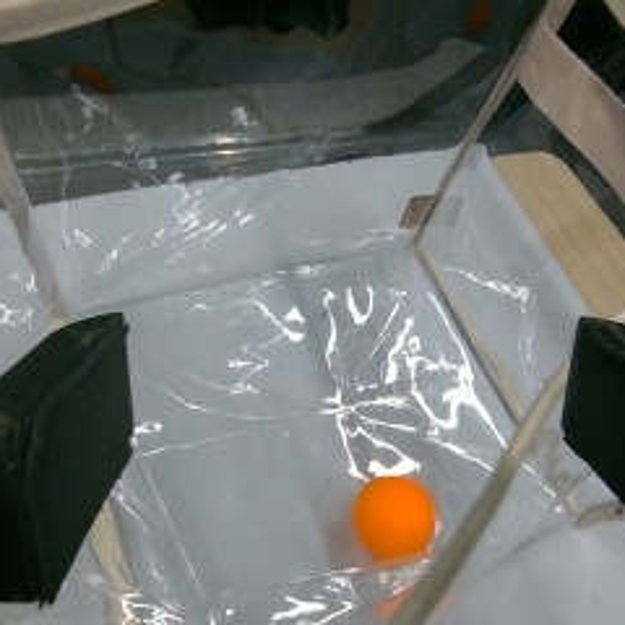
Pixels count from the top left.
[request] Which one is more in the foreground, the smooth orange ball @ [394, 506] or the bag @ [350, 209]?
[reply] The smooth orange ball
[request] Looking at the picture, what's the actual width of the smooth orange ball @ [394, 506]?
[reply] 3.9 cm
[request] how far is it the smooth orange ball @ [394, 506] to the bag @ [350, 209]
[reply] 21.2 cm
